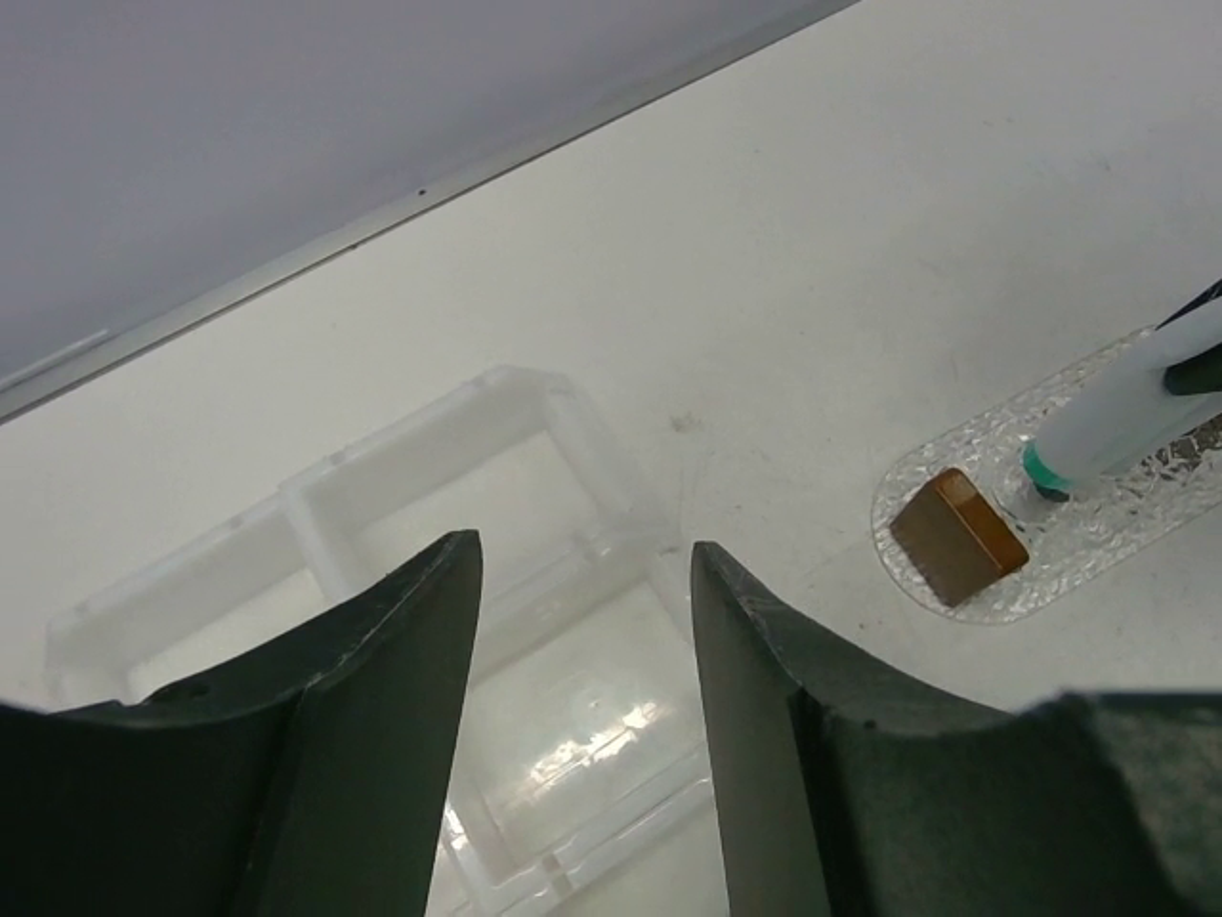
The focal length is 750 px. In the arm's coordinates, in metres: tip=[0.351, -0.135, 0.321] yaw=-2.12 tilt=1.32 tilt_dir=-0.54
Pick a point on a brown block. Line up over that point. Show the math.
Brown block: pixel (961, 545)
Going straight down, the gripper lands at: (632, 722)
Gap right in the picture ~ 0.173 m
Gap up in the picture ~ 0.080 m
Picture right, in the arm's axes = (cos(yaw), sin(yaw)) = (cos(-2.12), sin(-2.12)) = (-0.522, -0.853)
Picture up, in the arm's axes = (-sin(yaw), cos(yaw)) = (0.853, -0.522)
Move = gap right * picture right + gap up * picture up = 0.173 * (-0.522, -0.853) + 0.080 * (0.853, -0.522) = (-0.022, -0.189) m
Target = tip + move = (0.351, -0.135) + (-0.022, -0.189) = (0.329, -0.324) m
Distance to move = sqrt((-0.022)**2 + (-0.189)**2) = 0.190 m
Lined up to begin with (within 0.02 m)? 0.190 >= 0.02, so no
